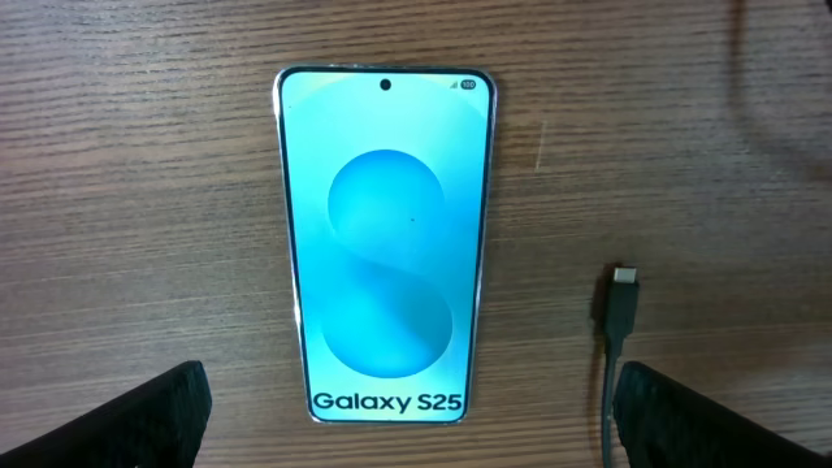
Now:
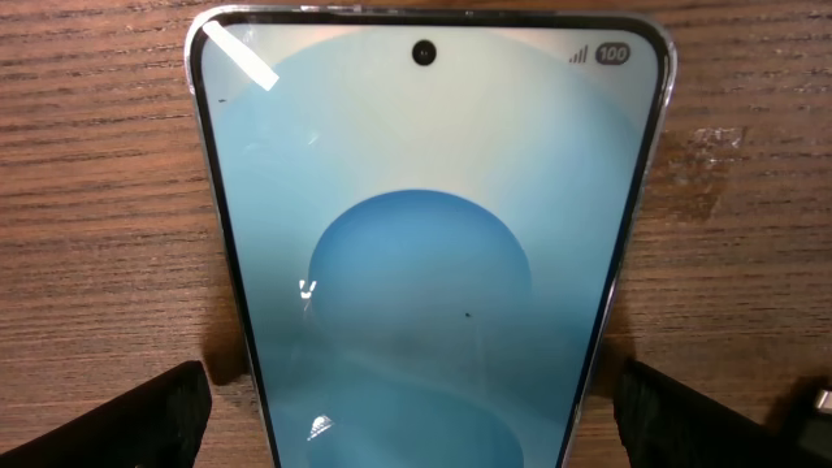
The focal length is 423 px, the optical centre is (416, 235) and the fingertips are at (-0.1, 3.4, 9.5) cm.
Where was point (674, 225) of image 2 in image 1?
[518, 171]
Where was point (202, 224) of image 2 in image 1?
[267, 176]
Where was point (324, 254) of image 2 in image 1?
[336, 188]
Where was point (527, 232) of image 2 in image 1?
[439, 170]
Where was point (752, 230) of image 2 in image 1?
[559, 174]
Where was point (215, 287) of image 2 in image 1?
[271, 215]
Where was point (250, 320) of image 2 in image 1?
[292, 233]
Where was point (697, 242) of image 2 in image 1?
[533, 181]
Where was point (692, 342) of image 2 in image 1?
[543, 243]
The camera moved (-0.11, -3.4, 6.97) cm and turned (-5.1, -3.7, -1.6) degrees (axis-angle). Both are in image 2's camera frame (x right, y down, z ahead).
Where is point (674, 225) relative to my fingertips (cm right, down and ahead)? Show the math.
Same point in image 1: (518, 171)
Lens distortion: small
Without the rotation = (518, 171) rotated by (5.1, 3.7, 1.6) degrees = (552, 134)
Parallax in x = 552 - 674 = -122 px
Pixels from centre = 552 - 416 = 136 px
Depth = (focal length × move right - pixels from centre × move ahead) / parallax = (423 × (-0.11) - 136 × 6.97) / (-122) = (-46.53 - 947.92) / (-122) = -994.45 / (-122) = 8.2 cm
Right of the camera = (x - centre x) × depth / focal length = (674 - 416) × 8.2 / 423 = 5.0 cm
Down from the camera = (y - centre y) × depth / focal length = (225 - 235) × 8.2 / 423 = -0.2 cm
Offset = (right, down, depth) - fingertips = (5.0, -0.2, 8.2) - (-0.1, 3.4, 9.5) = (5.1, -3.6, -1.3) cm
Between the fingers? no
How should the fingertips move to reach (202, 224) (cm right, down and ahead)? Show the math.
Same point in image 1: (267, 176)
Lens distortion: small
Without the rotation = (267, 176) rotated by (5.1, 3.7, 1.6) degrees = (297, 135)
Parallax in x = 297 - 202 = 95 px
Pixels from centre = 297 - 416 = -119 px
Depth = (focal length × move right - pixels from centre × move ahead) / parallax = (423 × (-0.11) - (-119) × 6.97) / 95 = (-46.53 - (-829.43)) / 95 = 782.9 / 95 = 8.2 cm
Right of the camera = (x - centre x) × depth / focal length = (202 - 416) × 8.2 / 423 = -4.1 cm
Down from the camera = (y - centre y) × depth / focal length = (224 - 235) × 8.2 / 423 = -0.2 cm
Offset = (right, down, depth) - fingertips = (-4.1, -0.2, 8.2) - (-0.1, 3.4, 9.5) = (-4.0, -3.6, -1.3) cm
Between the fingers? no
